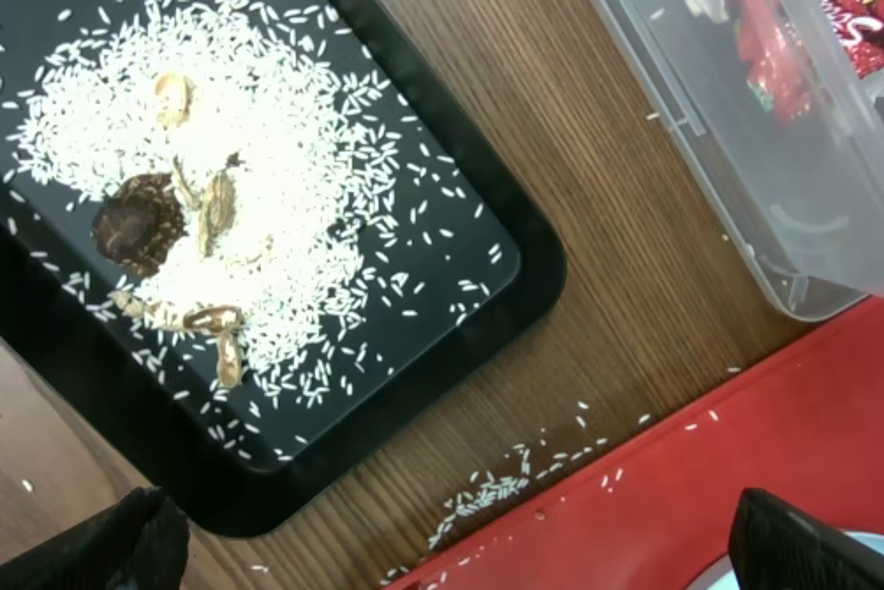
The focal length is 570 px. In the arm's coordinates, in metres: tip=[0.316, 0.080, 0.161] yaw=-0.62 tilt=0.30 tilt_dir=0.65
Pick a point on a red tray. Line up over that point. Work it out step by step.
Red tray: at (867, 427)
Where the gripper would land: (422, 325)
Gap right in the picture ≈ 0.232 m
Gap up in the picture ≈ -0.056 m
Picture right, in the arm's axes = (cos(yaw), sin(yaw)) = (cos(-0.62), sin(-0.62)) = (0.814, -0.581)
Picture up, in the arm's axes = (-sin(yaw), cos(yaw)) = (0.581, 0.814)
Move = gap right × picture right + gap up × picture up = 0.232 × (0.814, -0.581) + (-0.056) × (0.581, 0.814) = (0.156, -0.180) m
Target = tip + move = (0.316, 0.080) + (0.156, -0.180) = (0.472, -0.100) m
Length of the move = √(0.156² + (-0.180)²) = 0.238 m
Lined up before moving (within 0.02 m)? 0.238 ≥ 0.02, so no
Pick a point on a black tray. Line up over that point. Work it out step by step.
Black tray: at (236, 494)
Where the gripper would land: (422, 325)
Gap right in the picture ≈ -0.085 m
Gap up in the picture ≈ -0.074 m
Picture right, in the arm's axes = (cos(yaw), sin(yaw)) = (cos(-0.62), sin(-0.62)) = (0.814, -0.581)
Picture up, in the arm's axes = (-sin(yaw), cos(yaw)) = (0.581, 0.814)
Move = gap right × picture right + gap up × picture up = -0.085 × (0.814, -0.581) + (-0.074) × (0.581, 0.814) = (-0.112, -0.011) m
Target = tip + move = (0.316, 0.080) + (-0.112, -0.011) = (0.204, 0.069) m
Length of the move = √((-0.112)² + (-0.011)²) = 0.113 m
Lined up before moving (within 0.02 m)? 0.113 ≥ 0.02, so no
